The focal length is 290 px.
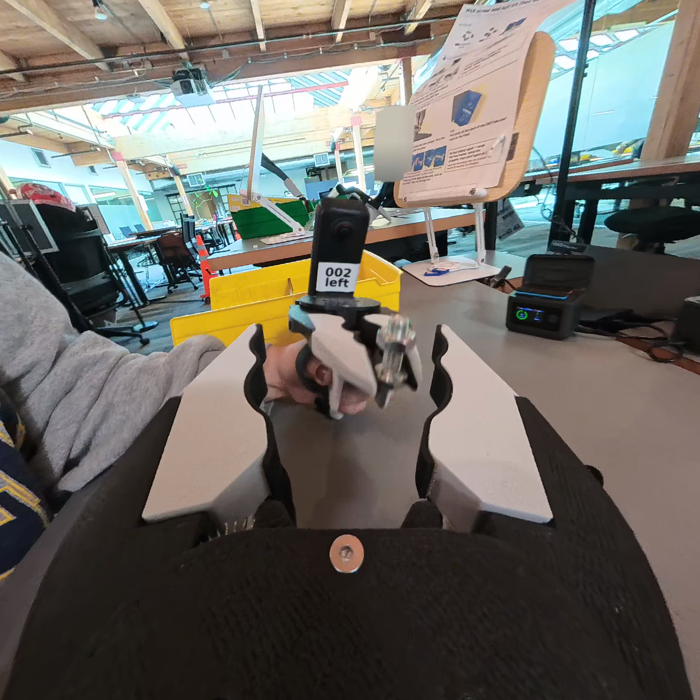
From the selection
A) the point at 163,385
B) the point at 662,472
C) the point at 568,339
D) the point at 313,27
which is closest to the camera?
the point at 662,472

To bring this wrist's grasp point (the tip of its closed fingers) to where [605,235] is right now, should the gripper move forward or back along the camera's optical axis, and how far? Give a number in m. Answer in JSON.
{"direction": "forward", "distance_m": 2.901}

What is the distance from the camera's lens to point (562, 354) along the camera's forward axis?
335 millimetres

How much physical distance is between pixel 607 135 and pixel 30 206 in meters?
5.54

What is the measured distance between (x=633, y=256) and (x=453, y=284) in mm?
270

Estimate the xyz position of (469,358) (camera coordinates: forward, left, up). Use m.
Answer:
(0.106, -0.043, -0.003)

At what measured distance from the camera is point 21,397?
24.9 centimetres

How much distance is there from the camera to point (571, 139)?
5.188 ft

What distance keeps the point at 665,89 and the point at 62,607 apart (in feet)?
10.70

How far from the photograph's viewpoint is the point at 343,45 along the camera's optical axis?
4.89 meters

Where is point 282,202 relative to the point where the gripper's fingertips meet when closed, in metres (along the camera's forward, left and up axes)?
(0.915, 0.247, 0.523)

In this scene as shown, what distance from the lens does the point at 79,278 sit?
2.15 metres

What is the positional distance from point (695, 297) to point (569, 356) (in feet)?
0.41

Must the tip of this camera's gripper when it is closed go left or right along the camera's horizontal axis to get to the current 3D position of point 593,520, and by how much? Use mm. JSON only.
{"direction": "right", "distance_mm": 49}

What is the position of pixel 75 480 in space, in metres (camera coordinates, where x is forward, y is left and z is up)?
(0.249, 0.233, -0.111)

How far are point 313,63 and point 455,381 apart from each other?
675.8 cm

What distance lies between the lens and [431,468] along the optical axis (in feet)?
0.23

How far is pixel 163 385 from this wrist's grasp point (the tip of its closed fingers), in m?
0.20

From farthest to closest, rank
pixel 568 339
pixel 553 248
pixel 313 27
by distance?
1. pixel 313 27
2. pixel 553 248
3. pixel 568 339

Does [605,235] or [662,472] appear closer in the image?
[662,472]

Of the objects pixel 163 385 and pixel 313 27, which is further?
pixel 313 27

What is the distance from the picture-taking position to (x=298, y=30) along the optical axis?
469.4cm

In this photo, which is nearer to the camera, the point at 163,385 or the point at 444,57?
the point at 163,385

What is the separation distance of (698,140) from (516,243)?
5.641 ft

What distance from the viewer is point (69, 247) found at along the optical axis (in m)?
2.03

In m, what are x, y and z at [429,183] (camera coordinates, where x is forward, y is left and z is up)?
(0.655, -0.178, 0.370)

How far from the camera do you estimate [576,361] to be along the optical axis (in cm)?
31.9
